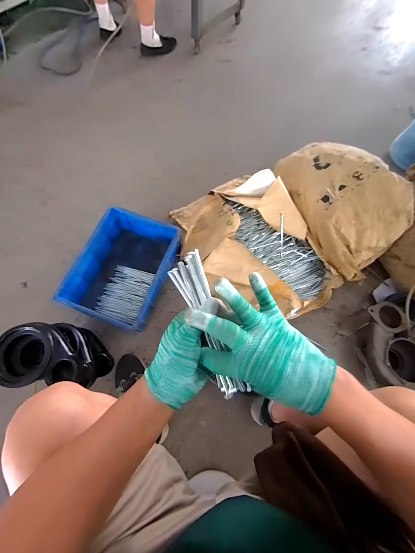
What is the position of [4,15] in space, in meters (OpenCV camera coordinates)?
(-1.168, -1.503, 1.248)

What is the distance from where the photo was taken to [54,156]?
1348 millimetres

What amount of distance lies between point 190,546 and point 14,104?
1906 mm

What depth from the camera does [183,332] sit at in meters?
0.268

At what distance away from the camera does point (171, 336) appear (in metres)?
0.274

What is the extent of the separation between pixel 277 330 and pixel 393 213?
788 millimetres

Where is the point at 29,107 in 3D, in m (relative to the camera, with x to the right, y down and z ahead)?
(-1.021, -0.970, 1.241)

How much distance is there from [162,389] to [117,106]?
1833 millimetres

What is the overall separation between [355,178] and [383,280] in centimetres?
43.8

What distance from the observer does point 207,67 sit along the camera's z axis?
1.481 m

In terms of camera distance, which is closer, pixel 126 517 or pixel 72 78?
pixel 126 517

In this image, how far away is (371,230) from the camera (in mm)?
766

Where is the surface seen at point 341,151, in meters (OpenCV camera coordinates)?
(0.517, -0.482, 0.834)

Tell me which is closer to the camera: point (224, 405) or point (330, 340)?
point (224, 405)

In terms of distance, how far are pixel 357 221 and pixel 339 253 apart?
0.400 ft

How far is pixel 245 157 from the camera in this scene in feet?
3.632

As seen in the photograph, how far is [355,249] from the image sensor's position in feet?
2.624

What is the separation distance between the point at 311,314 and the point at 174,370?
30.17 inches

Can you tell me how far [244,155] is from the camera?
1.110m

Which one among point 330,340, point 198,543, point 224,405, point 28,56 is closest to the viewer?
point 198,543

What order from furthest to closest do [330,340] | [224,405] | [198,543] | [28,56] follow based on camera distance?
[28,56] > [330,340] > [224,405] > [198,543]

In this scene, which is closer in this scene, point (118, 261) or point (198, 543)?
point (198, 543)

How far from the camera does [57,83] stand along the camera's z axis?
4.246 ft
